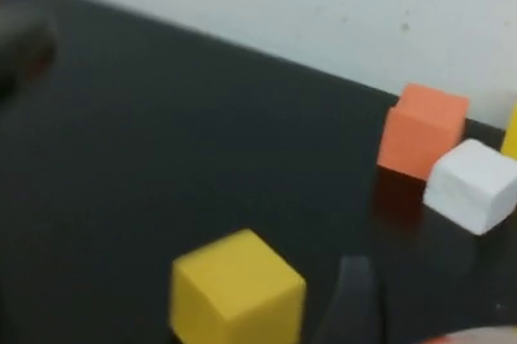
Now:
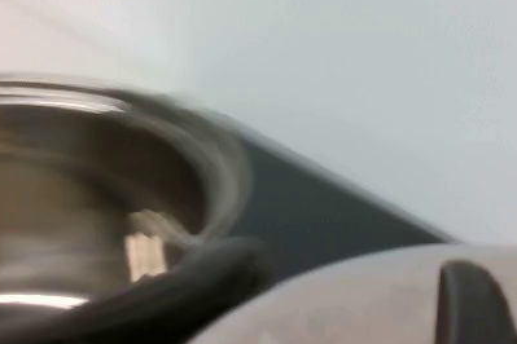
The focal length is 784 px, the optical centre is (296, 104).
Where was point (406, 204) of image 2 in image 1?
out of view
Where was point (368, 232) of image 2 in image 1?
[106, 28]
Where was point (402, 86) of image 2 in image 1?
out of view
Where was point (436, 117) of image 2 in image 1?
out of view
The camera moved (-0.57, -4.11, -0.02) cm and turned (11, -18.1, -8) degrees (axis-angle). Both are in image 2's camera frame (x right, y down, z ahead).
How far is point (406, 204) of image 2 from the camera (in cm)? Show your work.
Match in image 1: out of view, so can't triangulate
Depth by eye ≈ 56.9 cm
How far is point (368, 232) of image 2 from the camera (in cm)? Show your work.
Match in image 1: (106, 28)
Lens distortion: small
Corrected for the turn = (106, 28) rotated by (-11, 18.1, 8) degrees = (359, 172)
Shift in y = 172 - 232 = -60 px
Pixels from centre = 172 - 104 = 68 px
Depth = (focal length * move down - pixels from centre * move ahead) / shift = (784 * (-4.11) - 68 * (-0.02)) / (-60) = (-3222.24 - (-1.36)) / (-60) = -3220.88 / (-60) = 53.7 cm
